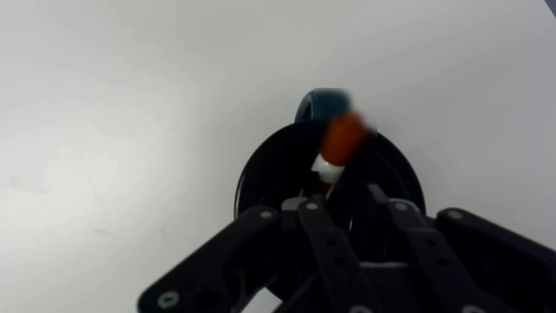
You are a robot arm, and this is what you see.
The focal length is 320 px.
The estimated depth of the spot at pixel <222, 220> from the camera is 245 mm.
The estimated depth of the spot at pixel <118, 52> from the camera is 259 mm.
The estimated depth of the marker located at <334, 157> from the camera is 167 mm.
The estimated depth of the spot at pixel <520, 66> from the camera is 316 mm.
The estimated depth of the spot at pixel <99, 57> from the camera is 256 mm.
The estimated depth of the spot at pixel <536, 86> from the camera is 314 mm.
